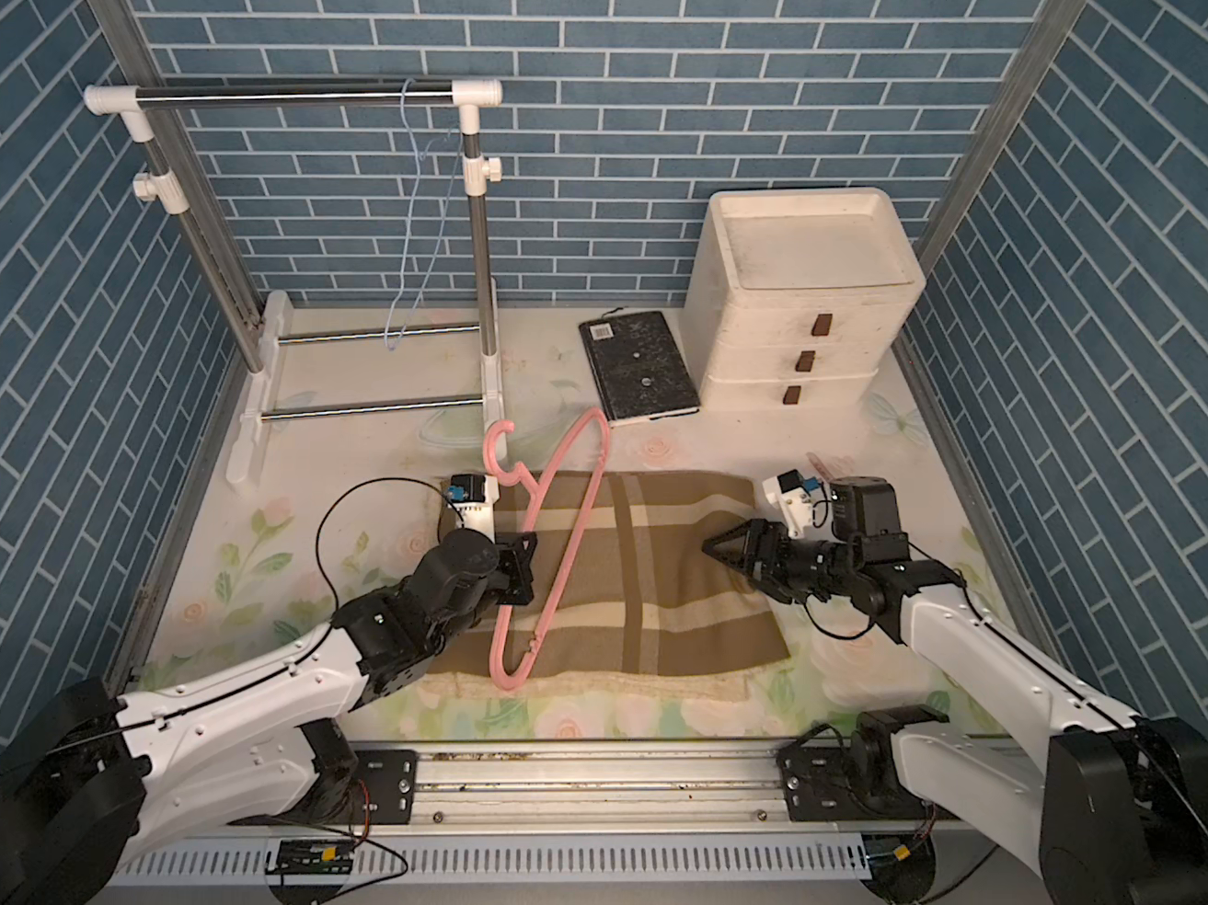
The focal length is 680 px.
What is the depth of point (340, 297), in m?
1.25
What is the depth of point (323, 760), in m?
0.64
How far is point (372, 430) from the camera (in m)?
1.06
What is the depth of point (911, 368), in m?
1.21
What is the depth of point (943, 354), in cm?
115.0
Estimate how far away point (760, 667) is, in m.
0.80
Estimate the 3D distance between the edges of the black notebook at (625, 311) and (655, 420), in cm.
21.9
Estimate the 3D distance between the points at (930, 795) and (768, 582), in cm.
23.1
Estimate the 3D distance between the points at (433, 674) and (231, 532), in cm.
36.7
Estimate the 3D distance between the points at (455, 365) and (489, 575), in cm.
55.9
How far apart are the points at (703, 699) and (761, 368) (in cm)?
46.6
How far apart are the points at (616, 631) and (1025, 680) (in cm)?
43.7
